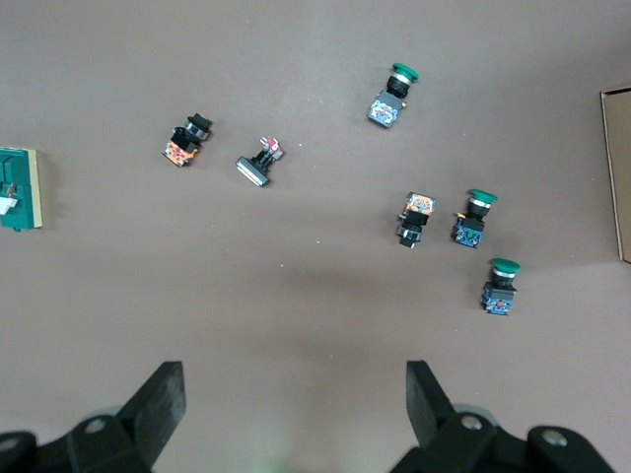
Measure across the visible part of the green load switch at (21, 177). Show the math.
Physical size ≈ 12.2 cm
Edge pixels: (21, 149), (21, 230)
Size in pixels = 230 - 149 = 81 px
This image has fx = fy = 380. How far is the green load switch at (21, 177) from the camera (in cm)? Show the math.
Depth = focal length × physical size / size in pixels = 380 × 12.2 / 81 = 57.2 cm
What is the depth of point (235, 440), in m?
0.67
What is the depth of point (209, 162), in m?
0.56
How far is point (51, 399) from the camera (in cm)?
68.0
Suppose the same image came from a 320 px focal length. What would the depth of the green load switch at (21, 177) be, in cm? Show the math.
Depth = focal length × physical size / size in pixels = 320 × 12.2 / 81 = 48.2 cm
